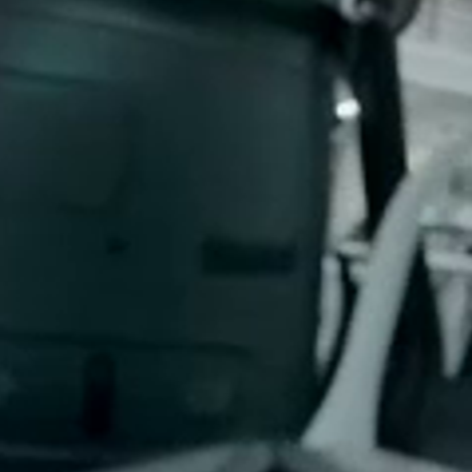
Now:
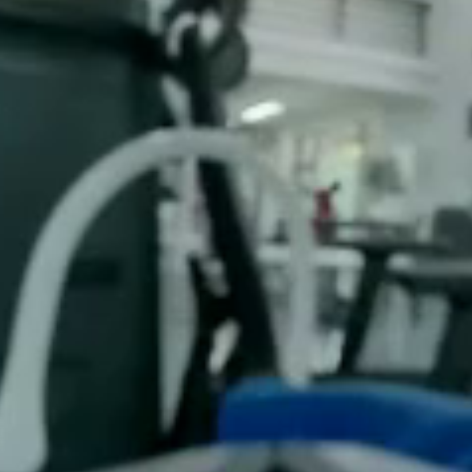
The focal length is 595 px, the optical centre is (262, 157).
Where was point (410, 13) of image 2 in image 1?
out of view
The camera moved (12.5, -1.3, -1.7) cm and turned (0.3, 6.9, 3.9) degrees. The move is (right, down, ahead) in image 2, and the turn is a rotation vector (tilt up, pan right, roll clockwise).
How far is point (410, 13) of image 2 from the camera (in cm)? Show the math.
Same point in image 1: out of view, so can't triangulate
Depth ~ 711.1 cm
